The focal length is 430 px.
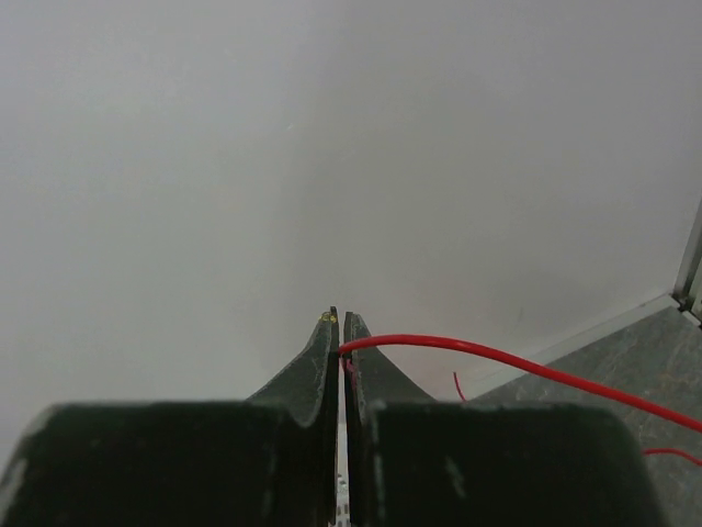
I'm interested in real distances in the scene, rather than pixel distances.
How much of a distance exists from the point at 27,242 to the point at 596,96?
0.414 m

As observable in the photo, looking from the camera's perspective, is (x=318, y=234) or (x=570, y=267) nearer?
(x=318, y=234)

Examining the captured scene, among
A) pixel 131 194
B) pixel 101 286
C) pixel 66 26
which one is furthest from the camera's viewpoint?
pixel 101 286

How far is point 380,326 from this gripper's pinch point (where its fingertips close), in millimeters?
279

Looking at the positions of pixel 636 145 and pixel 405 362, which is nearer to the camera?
pixel 636 145

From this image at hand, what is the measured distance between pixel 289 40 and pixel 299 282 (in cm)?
18.6

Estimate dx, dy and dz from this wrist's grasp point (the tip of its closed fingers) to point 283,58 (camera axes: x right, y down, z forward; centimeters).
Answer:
(-3.6, -14.1, 9.9)

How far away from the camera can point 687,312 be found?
1.668 feet

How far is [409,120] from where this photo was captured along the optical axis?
293mm

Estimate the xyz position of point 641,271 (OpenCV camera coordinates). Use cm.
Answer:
(33.1, 0.8, 48.2)

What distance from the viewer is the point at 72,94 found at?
232mm

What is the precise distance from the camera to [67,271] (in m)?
0.298

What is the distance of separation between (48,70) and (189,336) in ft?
0.717

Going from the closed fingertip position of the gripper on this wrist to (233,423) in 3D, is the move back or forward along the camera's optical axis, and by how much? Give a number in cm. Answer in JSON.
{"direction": "back", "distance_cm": 11.6}

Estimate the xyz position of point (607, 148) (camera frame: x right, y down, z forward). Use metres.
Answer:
(0.215, -0.096, 0.354)

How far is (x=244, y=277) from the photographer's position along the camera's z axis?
0.341 m

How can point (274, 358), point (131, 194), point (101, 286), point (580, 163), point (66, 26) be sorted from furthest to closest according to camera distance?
point (274, 358), point (580, 163), point (101, 286), point (131, 194), point (66, 26)

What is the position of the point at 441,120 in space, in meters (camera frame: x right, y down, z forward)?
(0.065, -0.101, 0.299)

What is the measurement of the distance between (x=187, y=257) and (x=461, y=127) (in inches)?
8.70

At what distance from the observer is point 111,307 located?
12.88 inches

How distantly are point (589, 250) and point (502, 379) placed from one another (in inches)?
7.30

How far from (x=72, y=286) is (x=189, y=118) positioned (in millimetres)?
155

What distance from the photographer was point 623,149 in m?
0.360

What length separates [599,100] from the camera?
1.055ft

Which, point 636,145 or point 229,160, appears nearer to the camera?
point 229,160

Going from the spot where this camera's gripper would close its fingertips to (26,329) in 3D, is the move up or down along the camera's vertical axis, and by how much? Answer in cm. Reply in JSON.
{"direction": "down", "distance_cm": 2.8}

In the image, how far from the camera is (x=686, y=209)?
432 mm
